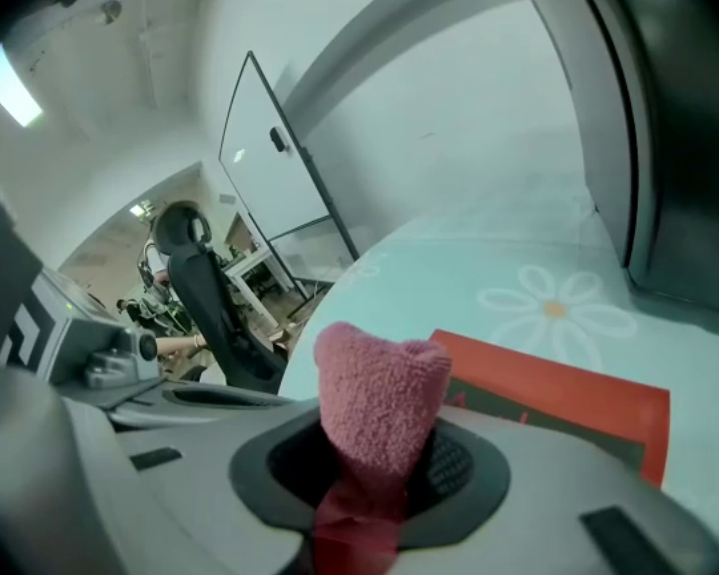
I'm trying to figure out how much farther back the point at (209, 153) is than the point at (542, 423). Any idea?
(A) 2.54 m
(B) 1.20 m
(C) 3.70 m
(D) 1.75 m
D
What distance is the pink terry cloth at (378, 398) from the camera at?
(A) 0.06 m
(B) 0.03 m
A
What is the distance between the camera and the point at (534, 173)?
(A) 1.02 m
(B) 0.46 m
B
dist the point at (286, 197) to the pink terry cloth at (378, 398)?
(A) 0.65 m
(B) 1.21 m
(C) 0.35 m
B
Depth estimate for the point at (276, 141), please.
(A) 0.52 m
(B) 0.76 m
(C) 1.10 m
B
